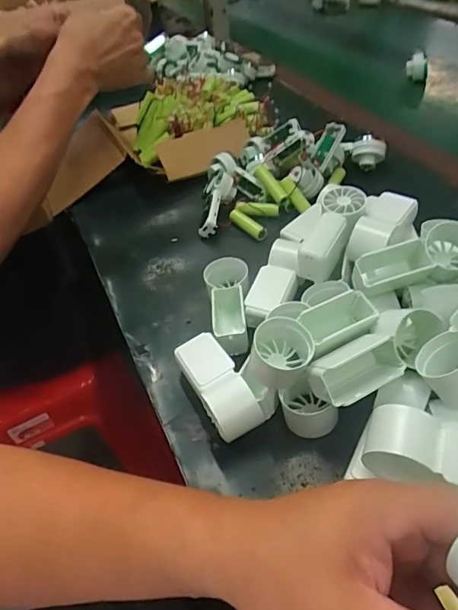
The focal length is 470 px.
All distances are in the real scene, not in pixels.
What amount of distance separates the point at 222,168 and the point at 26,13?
2.465 ft

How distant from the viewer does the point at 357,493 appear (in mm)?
208

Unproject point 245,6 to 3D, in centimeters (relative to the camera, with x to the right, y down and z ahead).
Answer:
(5.1, -93.4, 147.0)

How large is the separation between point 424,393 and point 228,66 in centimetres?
68.3

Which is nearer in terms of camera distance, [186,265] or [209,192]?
[186,265]

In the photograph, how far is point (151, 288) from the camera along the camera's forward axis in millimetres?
462

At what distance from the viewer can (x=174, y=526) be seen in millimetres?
227

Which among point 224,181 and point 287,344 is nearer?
point 287,344

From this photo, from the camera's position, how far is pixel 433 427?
0.854 feet

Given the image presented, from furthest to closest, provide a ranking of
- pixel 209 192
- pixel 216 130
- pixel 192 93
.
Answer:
pixel 192 93 > pixel 216 130 > pixel 209 192

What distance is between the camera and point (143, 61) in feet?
1.880

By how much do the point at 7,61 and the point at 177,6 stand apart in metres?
0.665

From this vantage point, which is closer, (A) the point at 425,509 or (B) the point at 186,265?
(A) the point at 425,509

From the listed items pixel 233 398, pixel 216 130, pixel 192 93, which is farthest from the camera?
pixel 192 93

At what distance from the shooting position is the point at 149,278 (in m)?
0.471

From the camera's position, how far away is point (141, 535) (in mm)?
228

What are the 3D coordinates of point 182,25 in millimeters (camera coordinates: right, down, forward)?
(-117, -709, 1192)

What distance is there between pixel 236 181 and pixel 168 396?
286 millimetres

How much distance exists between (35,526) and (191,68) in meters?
0.726

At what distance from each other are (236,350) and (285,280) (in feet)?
0.252

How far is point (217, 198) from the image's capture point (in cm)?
51.6

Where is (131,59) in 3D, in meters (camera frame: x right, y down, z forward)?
(-0.119, -0.300, 0.574)

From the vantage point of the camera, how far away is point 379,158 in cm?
56.2
